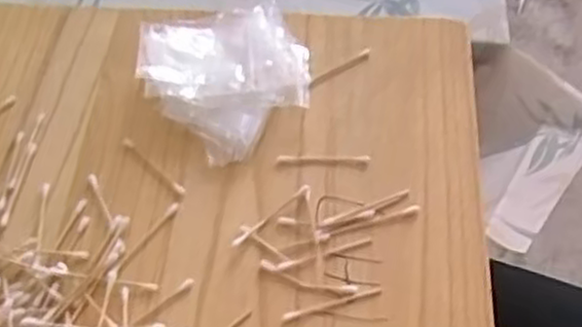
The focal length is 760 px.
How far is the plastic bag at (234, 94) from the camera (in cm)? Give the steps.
Edges: (137, 79), (311, 79)
Physical size ≈ 14.4 cm
Apparent size = 311 − 137 = 174 px
Distance from the camera = focal length × physical size ÷ apparent size = 760 × 14.4 ÷ 174 = 62.9 cm
